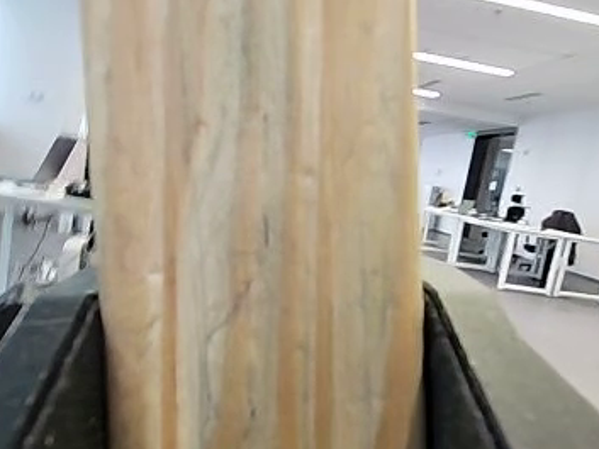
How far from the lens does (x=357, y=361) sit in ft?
0.225

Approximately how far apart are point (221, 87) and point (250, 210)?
1.7 cm

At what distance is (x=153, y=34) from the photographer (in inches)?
2.76

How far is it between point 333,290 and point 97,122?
41mm

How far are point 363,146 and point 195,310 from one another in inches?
1.24

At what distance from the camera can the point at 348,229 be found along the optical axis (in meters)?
0.069

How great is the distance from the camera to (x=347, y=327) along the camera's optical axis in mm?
69

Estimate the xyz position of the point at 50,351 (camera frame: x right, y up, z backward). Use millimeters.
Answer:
(-32, -16, -62)

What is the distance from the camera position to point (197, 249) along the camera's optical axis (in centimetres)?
6.9

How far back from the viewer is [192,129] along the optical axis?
6.9 centimetres

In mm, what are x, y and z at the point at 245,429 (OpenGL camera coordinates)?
(-7, -28, -68)

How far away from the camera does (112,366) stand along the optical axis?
70 mm

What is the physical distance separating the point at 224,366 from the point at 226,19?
0.047 meters

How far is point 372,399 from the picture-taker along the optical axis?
68 mm

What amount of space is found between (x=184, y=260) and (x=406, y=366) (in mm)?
33

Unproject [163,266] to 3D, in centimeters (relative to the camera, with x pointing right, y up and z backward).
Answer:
(-1.9, -0.6, -6.9)

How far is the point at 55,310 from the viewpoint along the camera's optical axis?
70mm
